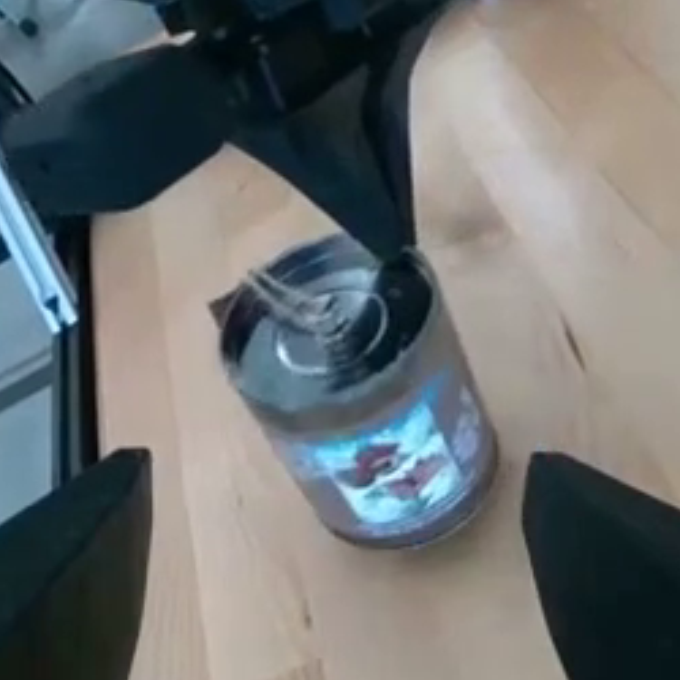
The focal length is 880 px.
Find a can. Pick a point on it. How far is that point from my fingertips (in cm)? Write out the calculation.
Where the fingertips would meet: at (350, 487), depth ≈ 10.9 cm
Can: at (368, 422), depth ≈ 27.1 cm
Ahead = object depth − fingertip depth = 27.1 − 10.9 = 16.2 cm
Right of the fingertips ≈ 2.1 cm
Down from the fingertips ≈ 0.8 cm
Straight-line distance = √(ahead² + right² + down²) = √(16.2² + 2.1² + 0.8²) = 16.4 cm
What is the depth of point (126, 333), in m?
0.518
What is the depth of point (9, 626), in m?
0.063
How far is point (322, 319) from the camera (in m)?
0.282
